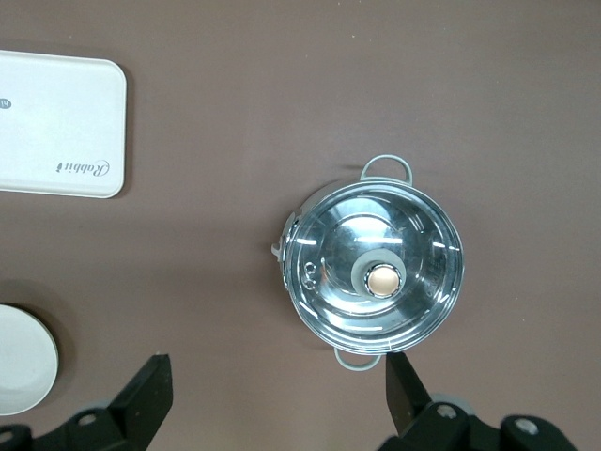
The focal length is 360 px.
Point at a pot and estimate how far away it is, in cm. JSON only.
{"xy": [368, 253], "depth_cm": 46.8}
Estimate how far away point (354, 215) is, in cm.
58.5
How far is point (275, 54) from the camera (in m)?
0.59
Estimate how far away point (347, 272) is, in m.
0.58
